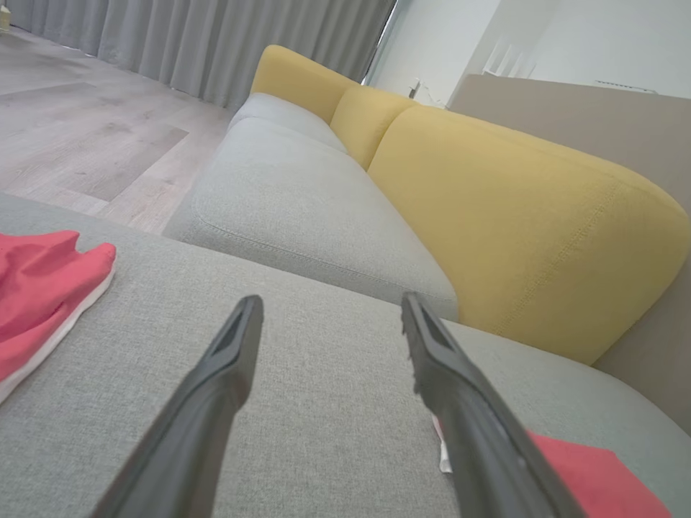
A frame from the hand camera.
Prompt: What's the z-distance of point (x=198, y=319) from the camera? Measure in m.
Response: ~0.276 metres

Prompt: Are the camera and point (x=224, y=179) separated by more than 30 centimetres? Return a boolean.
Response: true

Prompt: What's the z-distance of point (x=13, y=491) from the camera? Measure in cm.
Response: ~13.7 centimetres

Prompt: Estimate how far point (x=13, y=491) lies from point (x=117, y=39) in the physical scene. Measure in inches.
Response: ~154.1 inches

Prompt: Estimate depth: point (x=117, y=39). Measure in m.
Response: ~2.954 metres

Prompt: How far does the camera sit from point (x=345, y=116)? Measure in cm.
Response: ~227.0 centimetres

